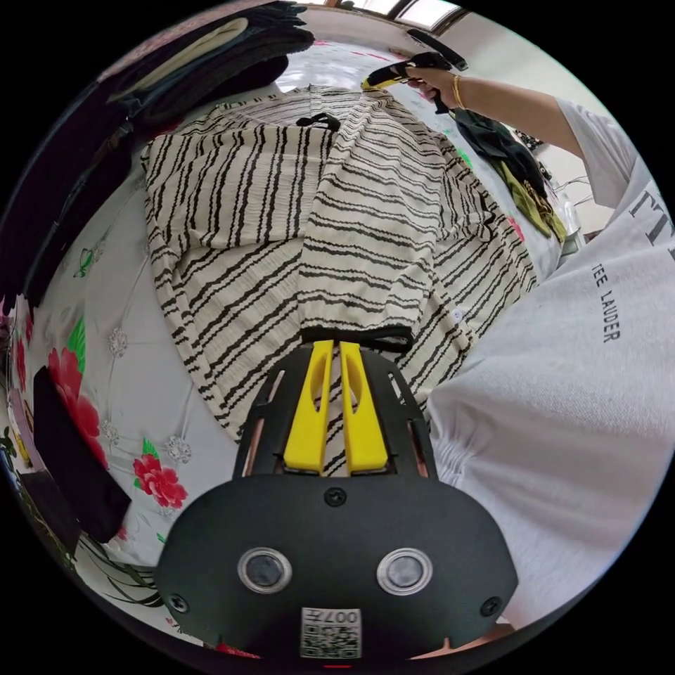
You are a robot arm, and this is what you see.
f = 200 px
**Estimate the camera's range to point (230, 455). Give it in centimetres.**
15.0cm

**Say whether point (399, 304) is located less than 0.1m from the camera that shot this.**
no

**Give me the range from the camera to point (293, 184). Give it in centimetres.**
15.9cm

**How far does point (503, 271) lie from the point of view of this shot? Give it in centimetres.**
24.2cm

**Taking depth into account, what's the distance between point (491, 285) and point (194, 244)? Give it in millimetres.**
363mm

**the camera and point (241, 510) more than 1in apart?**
yes

